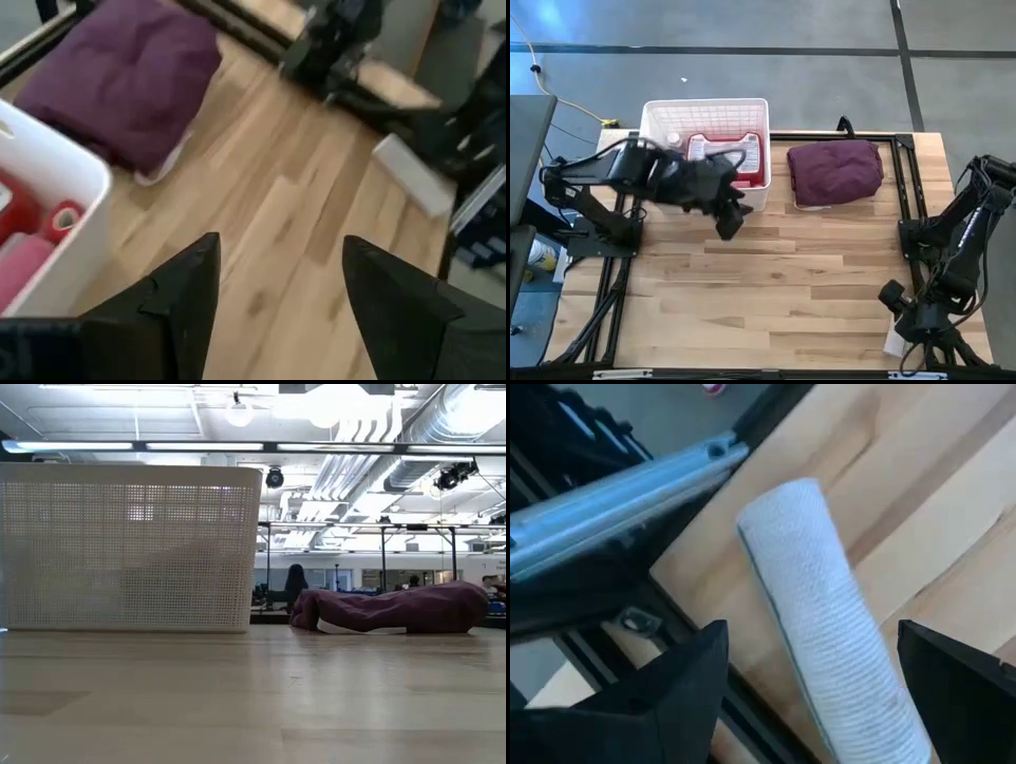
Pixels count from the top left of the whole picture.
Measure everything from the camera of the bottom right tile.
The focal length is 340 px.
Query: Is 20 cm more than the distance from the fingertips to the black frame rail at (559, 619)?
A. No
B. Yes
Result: B
